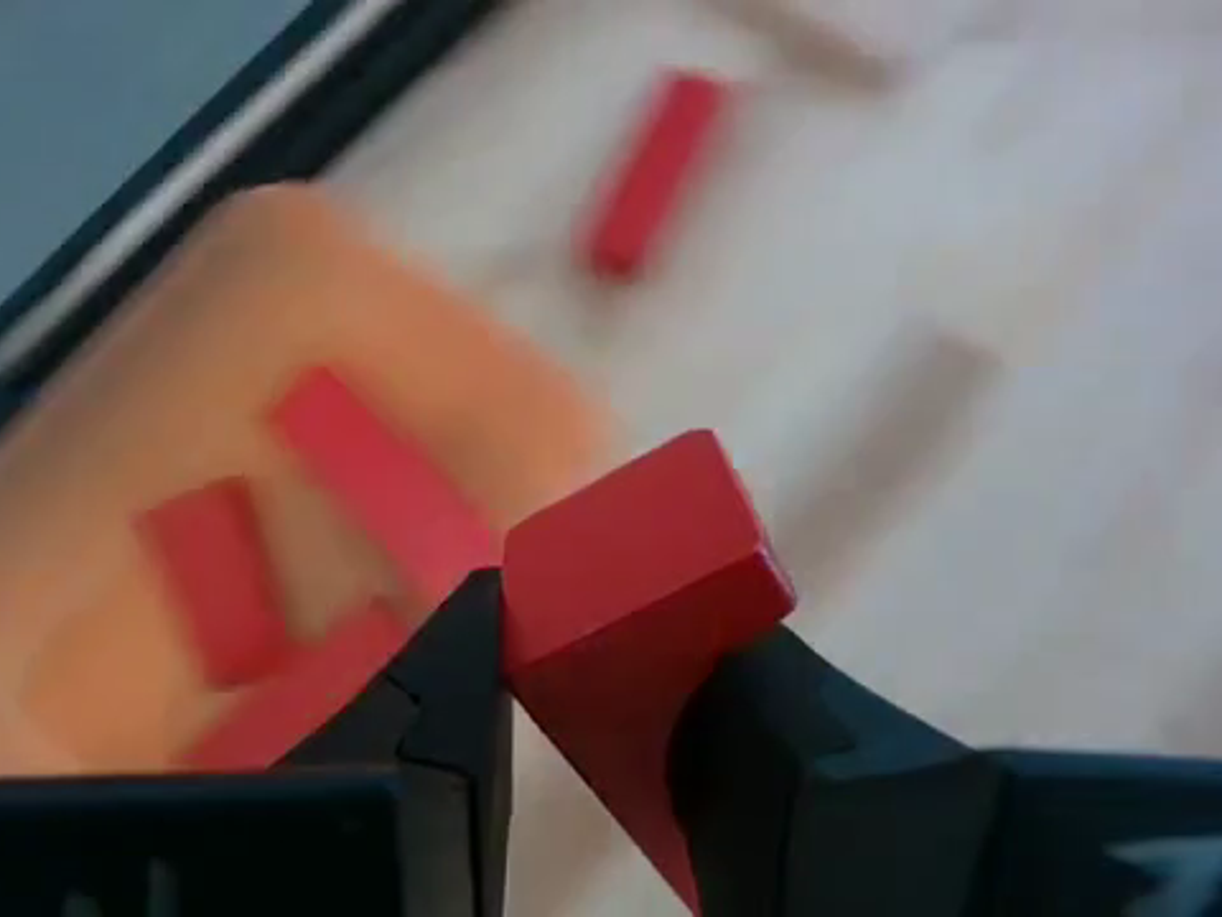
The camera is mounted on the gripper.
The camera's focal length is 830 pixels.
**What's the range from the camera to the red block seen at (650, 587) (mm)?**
85 millimeters.

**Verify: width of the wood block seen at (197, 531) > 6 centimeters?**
No.

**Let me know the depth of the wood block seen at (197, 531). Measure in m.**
0.255 meters.

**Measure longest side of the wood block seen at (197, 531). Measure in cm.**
6.1 centimeters.

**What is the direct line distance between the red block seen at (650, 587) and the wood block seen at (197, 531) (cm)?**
20.2 centimeters.

